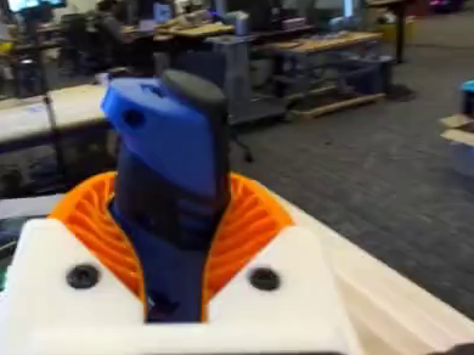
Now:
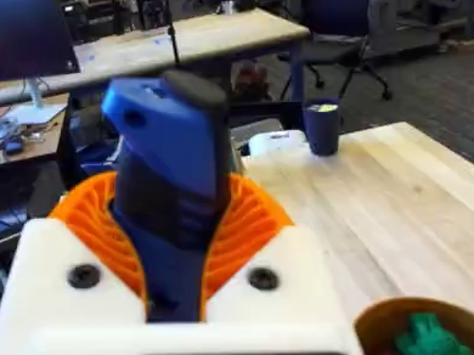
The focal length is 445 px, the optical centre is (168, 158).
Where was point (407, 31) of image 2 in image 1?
[260, 102]
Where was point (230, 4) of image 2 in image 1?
[104, 75]
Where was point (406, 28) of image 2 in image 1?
[258, 100]
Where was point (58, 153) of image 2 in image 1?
out of view
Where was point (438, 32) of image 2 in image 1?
[284, 103]
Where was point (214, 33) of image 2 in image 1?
[90, 102]
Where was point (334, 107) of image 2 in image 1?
hidden
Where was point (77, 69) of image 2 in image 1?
out of view
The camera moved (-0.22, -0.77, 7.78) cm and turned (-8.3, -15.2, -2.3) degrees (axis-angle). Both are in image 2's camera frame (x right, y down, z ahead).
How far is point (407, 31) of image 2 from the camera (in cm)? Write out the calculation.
In image 1: (260, 102)
Lens distortion: small
With the camera's turn undone = (260, 102) rotated by (8.3, 15.2, 2.3) degrees = (403, 32)
Shift in x = 403 - 407 = -4 px, too small to triangulate
Depth by eye ≈ 419.5 cm
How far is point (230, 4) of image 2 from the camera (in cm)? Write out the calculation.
In image 1: (104, 75)
Lens distortion: small
With the camera's turn undone = (104, 75) rotated by (8.3, 15.2, 2.3) degrees = (228, 6)
Shift in x = 228 - 230 = -2 px, too small to triangulate
Depth by eye ≈ 286.9 cm
